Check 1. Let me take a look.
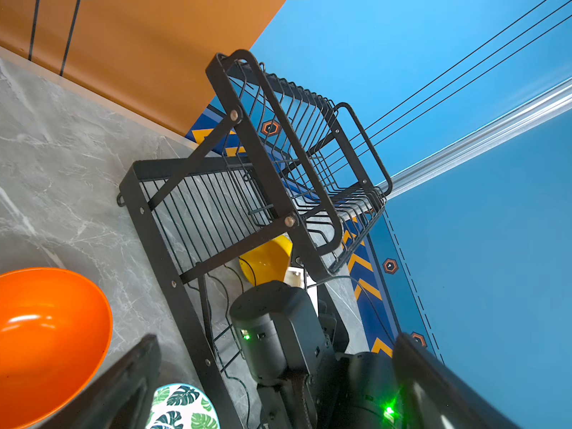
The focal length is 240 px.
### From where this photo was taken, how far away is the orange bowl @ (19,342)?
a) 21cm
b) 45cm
a) 21cm

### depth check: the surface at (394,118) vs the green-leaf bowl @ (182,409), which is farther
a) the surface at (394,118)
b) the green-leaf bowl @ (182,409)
a) the surface at (394,118)

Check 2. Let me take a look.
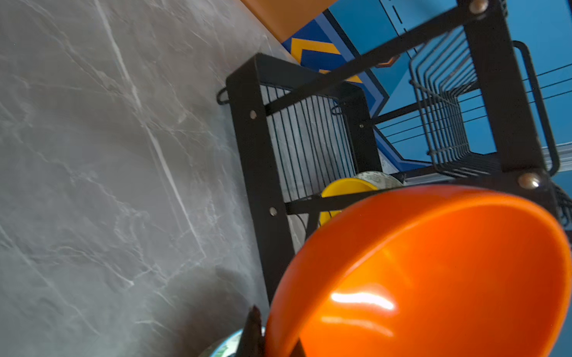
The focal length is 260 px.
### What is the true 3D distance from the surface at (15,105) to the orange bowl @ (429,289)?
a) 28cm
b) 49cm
a) 28cm

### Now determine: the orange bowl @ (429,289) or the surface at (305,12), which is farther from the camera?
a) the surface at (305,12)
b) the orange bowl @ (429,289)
a) the surface at (305,12)

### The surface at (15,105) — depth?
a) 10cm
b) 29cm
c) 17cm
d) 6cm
c) 17cm

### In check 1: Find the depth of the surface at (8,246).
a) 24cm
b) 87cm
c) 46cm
a) 24cm

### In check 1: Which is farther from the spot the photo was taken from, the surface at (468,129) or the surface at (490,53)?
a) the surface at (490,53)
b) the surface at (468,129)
b) the surface at (468,129)

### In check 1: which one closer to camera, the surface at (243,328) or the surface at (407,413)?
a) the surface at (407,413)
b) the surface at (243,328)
a) the surface at (407,413)

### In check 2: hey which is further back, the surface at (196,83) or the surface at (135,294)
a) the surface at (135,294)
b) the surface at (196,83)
b) the surface at (196,83)

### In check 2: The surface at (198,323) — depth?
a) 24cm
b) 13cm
a) 24cm

